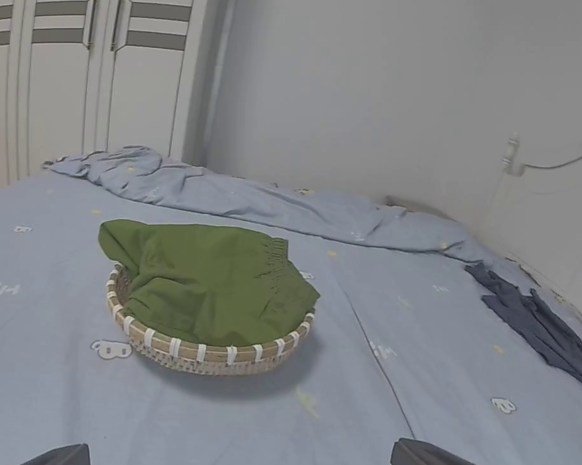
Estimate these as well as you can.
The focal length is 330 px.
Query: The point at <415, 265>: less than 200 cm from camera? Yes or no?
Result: Yes
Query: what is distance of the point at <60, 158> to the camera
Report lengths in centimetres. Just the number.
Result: 109.0
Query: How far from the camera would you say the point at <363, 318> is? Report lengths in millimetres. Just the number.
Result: 593
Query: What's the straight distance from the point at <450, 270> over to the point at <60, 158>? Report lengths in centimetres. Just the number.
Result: 145.8
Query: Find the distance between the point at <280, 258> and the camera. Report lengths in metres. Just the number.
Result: 0.492
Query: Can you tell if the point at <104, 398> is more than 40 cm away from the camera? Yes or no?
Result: No
